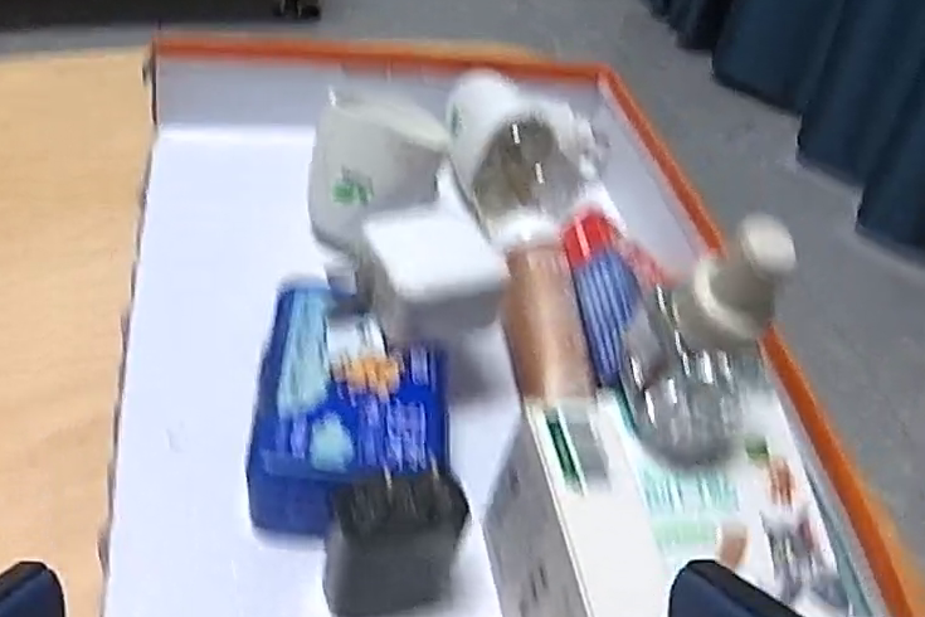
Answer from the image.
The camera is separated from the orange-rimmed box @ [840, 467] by 27 cm.
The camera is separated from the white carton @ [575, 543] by 22 cm.
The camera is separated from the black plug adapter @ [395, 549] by 24 cm.
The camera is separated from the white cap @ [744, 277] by 23 cm.
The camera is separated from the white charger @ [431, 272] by 29 cm.
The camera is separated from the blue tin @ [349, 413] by 28 cm.
